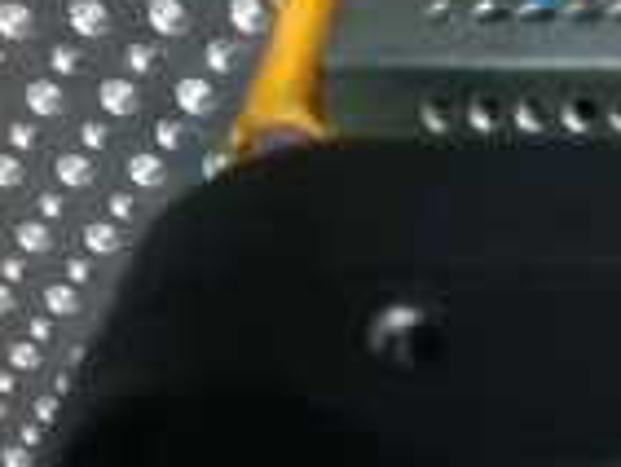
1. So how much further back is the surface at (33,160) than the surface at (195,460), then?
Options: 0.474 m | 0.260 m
0.260 m
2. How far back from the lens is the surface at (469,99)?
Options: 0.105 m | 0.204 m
0.105 m
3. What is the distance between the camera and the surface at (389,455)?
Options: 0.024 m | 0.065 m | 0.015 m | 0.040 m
0.065 m
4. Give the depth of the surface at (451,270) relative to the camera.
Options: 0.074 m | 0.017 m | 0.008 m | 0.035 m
0.074 m
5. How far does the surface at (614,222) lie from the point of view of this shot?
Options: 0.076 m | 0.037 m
0.076 m
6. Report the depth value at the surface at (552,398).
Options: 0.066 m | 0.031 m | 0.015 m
0.066 m
